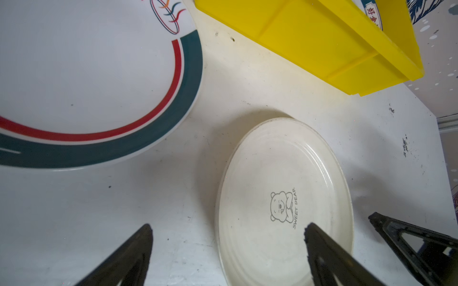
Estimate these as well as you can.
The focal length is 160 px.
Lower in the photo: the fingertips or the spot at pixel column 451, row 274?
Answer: the spot at pixel column 451, row 274
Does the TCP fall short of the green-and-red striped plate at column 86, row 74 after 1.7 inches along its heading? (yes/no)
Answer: yes
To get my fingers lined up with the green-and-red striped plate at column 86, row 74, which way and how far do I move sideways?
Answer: 4.5 inches to the left
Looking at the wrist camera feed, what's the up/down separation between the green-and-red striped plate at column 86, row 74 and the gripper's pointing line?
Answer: 2.9 inches up
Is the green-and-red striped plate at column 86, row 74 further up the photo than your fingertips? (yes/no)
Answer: yes
